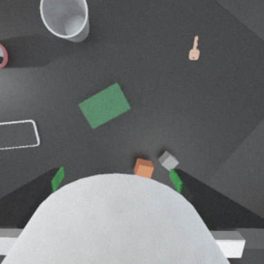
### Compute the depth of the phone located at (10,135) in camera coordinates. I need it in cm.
40.2 cm

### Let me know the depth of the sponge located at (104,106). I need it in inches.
15.2 in

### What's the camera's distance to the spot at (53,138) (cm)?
42.4 cm

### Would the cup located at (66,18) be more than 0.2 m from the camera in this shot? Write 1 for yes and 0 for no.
1

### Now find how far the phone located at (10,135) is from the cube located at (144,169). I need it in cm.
35.5 cm

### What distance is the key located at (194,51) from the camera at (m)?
0.395 m

